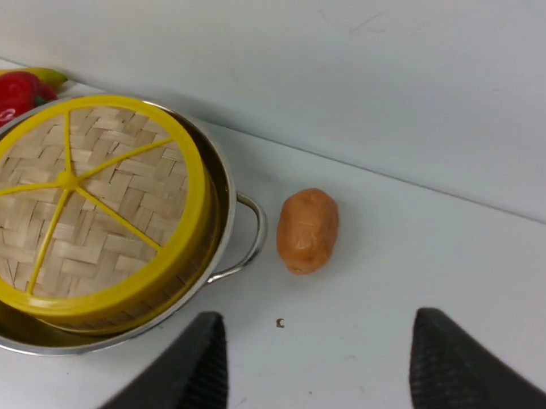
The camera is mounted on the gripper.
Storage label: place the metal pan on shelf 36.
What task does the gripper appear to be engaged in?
Handling food items and cookware

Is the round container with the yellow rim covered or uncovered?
The round container is covered by a woven top.

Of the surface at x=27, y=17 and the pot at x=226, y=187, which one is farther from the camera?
The surface at x=27, y=17 is the farther one.

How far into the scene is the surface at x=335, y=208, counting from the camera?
54.2 cm.

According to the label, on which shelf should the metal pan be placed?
Shelf 36

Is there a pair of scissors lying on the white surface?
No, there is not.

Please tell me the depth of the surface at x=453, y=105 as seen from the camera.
Approximately 47.5 cm.

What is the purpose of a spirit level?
A spirit level is used to check whether a surface is horizontal or vertical.

